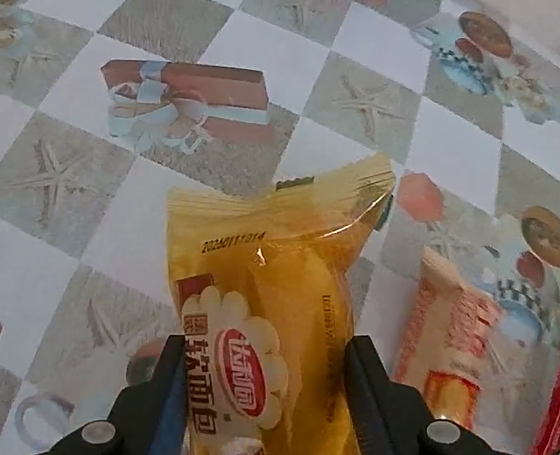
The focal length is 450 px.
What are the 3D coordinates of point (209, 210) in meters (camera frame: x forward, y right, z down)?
(0.113, -0.018, -0.004)

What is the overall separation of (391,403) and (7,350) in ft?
0.548

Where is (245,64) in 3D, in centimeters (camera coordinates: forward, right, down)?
(25.0, -1.9, -9.5)

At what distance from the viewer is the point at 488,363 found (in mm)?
223

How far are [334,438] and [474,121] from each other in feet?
0.800

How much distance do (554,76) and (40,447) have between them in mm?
443

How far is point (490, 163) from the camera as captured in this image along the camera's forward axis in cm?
27.0

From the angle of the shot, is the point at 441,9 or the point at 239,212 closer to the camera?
the point at 239,212

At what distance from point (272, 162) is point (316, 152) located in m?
0.026

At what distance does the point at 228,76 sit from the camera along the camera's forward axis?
0.801 ft

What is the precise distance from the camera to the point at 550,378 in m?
0.230

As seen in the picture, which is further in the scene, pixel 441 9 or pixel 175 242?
pixel 441 9

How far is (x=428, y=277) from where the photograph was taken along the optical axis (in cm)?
20.8

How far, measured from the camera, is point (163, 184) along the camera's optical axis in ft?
0.701

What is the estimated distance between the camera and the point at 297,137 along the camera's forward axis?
0.240 meters

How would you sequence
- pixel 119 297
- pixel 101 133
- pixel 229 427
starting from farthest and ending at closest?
pixel 101 133, pixel 119 297, pixel 229 427

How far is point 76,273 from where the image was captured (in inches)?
7.46

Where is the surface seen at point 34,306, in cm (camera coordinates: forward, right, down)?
(17.9, -11.0, 3.5)

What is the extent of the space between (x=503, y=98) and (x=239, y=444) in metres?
0.303

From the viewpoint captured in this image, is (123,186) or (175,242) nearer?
(175,242)

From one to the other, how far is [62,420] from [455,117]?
0.926ft

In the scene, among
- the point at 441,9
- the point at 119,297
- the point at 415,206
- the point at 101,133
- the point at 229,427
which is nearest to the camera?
the point at 229,427

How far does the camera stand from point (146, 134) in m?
0.221
